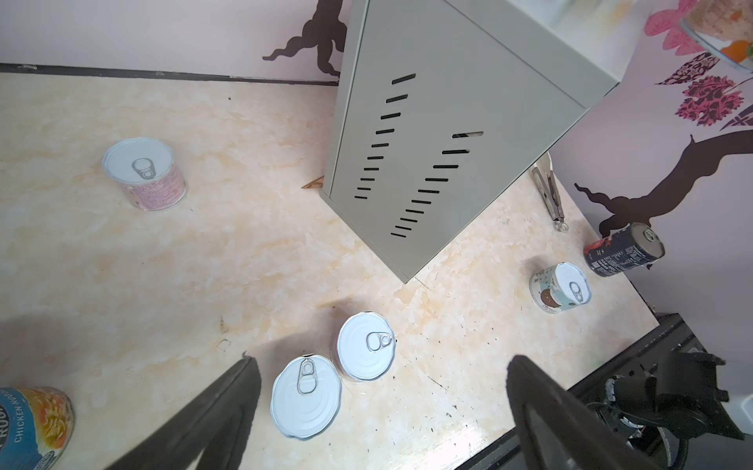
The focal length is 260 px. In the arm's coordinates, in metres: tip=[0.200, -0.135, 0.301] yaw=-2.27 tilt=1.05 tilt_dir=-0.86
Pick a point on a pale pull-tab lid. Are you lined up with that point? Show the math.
Pale pull-tab lid: at (307, 373)
Spot straight below the gripper: (323, 392)
Offset right in the image ~ -0.019 m
Offset up in the image ~ 0.018 m
Image right, in the arm's axes = (cos(yaw), sin(yaw)) = (cos(-2.27), sin(-2.27)) = (-0.644, -0.765)
Image up, in the arm's axes = (-sin(yaw), cos(yaw)) = (0.765, -0.644)
Move = offset right * image right + offset up * image up = -0.019 * (-0.644, -0.765) + 0.018 * (0.765, -0.644) = (0.026, 0.003) m
Target = tip + move = (0.200, -0.135) + (0.026, 0.003) = (0.226, -0.132) m
Distance to move = sqrt(0.026**2 + 0.003**2) = 0.026 m
Lined up (within 0.02 m)? 0.026 >= 0.02, so no
